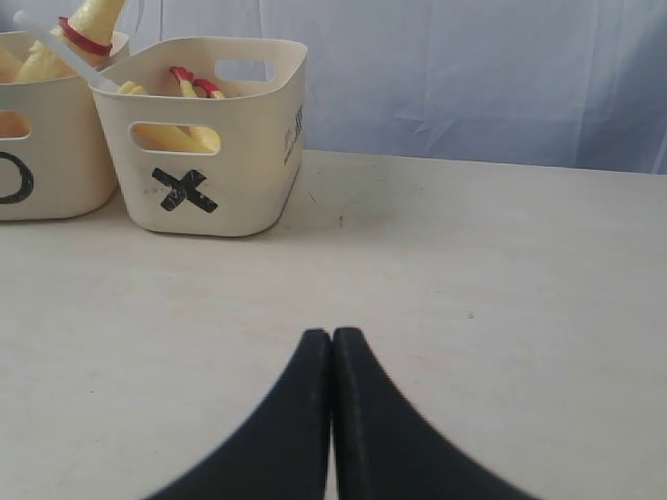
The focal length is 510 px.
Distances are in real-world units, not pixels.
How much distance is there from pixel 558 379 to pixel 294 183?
0.357 metres

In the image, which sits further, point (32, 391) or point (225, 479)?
point (32, 391)

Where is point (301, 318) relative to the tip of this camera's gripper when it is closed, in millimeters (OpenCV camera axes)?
(-23, 39, 283)

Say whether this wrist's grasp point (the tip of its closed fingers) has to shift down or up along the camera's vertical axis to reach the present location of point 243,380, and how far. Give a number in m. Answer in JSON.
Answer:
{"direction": "down", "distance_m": 0.071}

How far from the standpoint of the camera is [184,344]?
0.377m

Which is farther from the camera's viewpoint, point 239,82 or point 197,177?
point 239,82

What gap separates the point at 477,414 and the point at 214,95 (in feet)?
1.547

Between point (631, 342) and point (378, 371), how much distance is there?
0.365m

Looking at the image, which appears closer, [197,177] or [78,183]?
[197,177]

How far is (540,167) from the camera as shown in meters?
0.648

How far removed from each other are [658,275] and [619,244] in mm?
51

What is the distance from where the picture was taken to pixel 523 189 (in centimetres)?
59.7

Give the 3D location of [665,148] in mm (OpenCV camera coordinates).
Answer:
(458, -110, 713)

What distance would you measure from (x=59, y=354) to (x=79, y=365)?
2.1 centimetres

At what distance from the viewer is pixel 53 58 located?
48.3 cm

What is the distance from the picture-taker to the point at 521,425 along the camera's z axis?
321 millimetres

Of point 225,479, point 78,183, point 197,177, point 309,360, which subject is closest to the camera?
point 225,479

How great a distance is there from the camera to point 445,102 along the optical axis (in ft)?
2.471

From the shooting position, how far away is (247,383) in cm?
34.7

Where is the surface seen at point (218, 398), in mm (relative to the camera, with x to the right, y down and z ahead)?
(-74, 110, 336)

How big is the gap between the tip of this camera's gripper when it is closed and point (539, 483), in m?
0.232

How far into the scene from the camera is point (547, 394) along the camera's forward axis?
34.2 cm

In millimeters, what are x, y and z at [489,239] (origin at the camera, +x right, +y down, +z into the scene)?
(154, 10, 505)

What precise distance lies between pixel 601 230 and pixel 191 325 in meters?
0.405

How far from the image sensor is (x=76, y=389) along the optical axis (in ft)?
1.121

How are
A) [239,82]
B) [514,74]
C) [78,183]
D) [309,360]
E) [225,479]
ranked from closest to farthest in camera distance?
[225,479] → [309,360] → [78,183] → [239,82] → [514,74]

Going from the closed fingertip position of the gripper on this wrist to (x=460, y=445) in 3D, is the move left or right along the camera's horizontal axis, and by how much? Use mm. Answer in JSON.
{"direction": "right", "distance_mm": 77}
